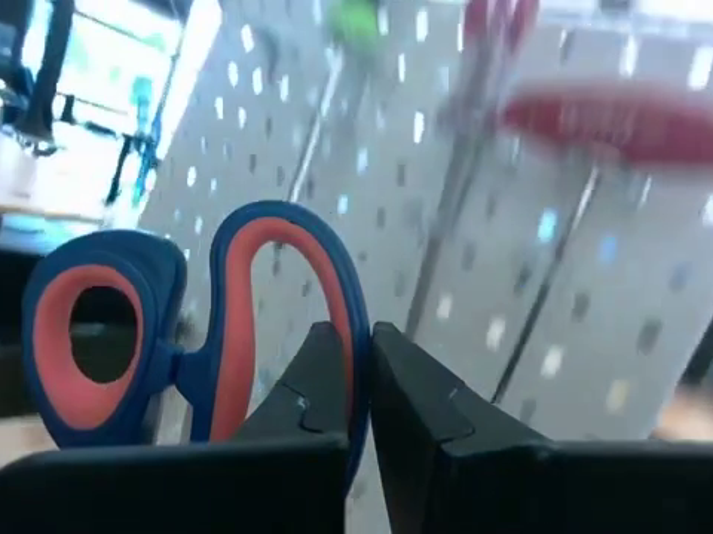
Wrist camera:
Which is closer to the camera if you compare pixel [416, 129] and pixel [580, 138]? Tell me briefly.
Answer: It looks like pixel [580, 138] is nearer.
Along the viewing direction, how far away is pixel [486, 220]? Give it in mm. Tell me briefly.
Answer: It's 223 mm away.
i need the depth for pixel [606, 347]
Give it in mm. Tell me briefly.
Answer: 193 mm, roughly.
